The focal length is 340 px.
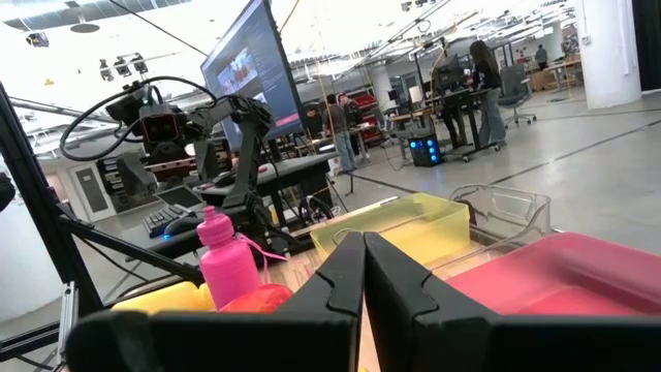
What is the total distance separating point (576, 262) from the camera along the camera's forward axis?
0.382 m

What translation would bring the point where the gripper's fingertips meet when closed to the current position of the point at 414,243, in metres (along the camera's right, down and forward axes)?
(0.127, 0.073, 0.438)

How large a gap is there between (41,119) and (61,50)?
906mm

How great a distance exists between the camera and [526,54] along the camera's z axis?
217.58 inches

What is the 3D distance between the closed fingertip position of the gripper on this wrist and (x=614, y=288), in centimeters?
38.6

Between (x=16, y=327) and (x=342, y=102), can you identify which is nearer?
(x=16, y=327)

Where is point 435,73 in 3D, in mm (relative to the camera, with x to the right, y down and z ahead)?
(1469, -1591, 4679)

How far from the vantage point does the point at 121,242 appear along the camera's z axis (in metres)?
0.691

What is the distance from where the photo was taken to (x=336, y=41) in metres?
5.440

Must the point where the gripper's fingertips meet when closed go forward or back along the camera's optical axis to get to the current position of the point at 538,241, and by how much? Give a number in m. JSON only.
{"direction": "forward", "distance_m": 0.285}

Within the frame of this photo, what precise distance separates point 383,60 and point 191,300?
19.025 ft

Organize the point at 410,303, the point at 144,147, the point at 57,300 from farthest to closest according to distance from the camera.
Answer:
the point at 57,300
the point at 144,147
the point at 410,303

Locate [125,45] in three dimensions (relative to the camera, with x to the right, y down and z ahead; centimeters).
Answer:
(-275.4, -189.4, 444.2)

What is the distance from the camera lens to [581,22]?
189.40 inches

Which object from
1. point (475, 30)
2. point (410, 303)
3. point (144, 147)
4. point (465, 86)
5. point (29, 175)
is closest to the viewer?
point (410, 303)

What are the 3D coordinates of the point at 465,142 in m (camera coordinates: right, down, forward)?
(2.074, -0.696, 5.141)

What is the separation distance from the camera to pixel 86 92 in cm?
440.5

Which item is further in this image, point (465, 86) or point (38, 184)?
point (465, 86)

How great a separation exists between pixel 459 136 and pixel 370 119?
155.9 centimetres

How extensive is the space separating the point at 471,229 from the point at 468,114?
4755 millimetres

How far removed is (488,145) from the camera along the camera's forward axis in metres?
4.988

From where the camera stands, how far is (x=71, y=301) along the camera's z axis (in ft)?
2.102

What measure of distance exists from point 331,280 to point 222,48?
1.444 metres

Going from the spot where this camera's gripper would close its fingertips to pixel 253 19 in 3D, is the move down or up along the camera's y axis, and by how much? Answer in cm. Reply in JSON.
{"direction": "up", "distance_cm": 56.6}

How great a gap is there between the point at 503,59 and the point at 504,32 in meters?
0.414

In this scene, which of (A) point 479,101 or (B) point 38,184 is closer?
(B) point 38,184

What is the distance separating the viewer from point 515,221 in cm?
48.3
